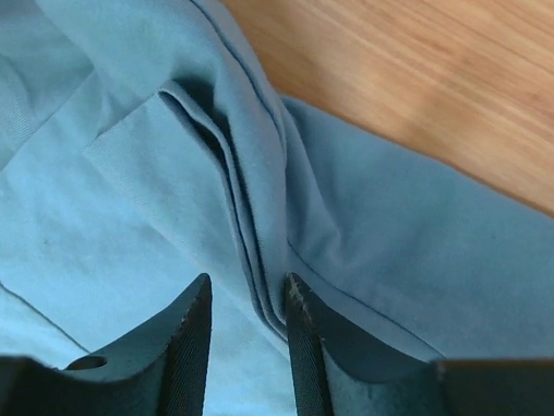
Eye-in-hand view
- Please estimate how far point (264, 215) lies from point (337, 319).
A. 52 mm
B. 26 mm
C. 104 mm
D. 13 mm
- A.
- closer to camera: point (497, 225) or point (337, 319)?
A. point (337, 319)
B. point (497, 225)
- A.
- What's the z-distance of point (220, 216) from the camera?
A. 257 mm
B. 161 mm
C. 410 mm
- B.
- Out of point (39, 164) and point (166, 357), which is closer in?
A. point (39, 164)
B. point (166, 357)
- B.
- What depth does the camera see point (264, 215) at?
A. 206 mm
B. 295 mm
C. 423 mm
D. 144 mm
- D.
